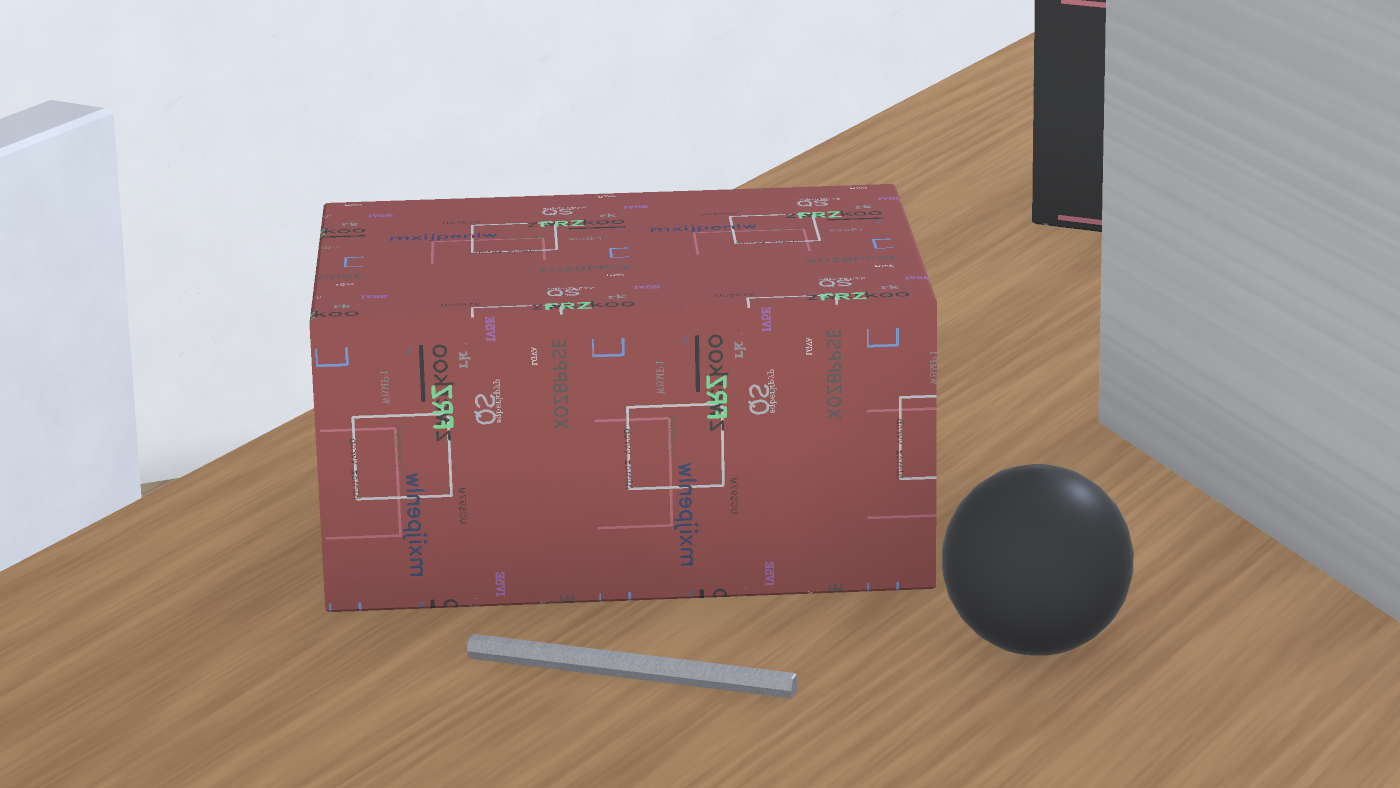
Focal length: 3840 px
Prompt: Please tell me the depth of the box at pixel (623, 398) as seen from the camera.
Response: 81.7 centimeters

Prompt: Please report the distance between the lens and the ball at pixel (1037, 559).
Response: 77.9 centimeters

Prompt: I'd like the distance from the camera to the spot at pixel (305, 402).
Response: 339.0 centimeters

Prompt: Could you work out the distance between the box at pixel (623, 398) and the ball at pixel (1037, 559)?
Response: 9.8 centimeters

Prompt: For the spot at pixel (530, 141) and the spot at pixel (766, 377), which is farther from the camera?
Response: the spot at pixel (530, 141)

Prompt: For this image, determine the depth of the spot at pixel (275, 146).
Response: 330.5 centimeters

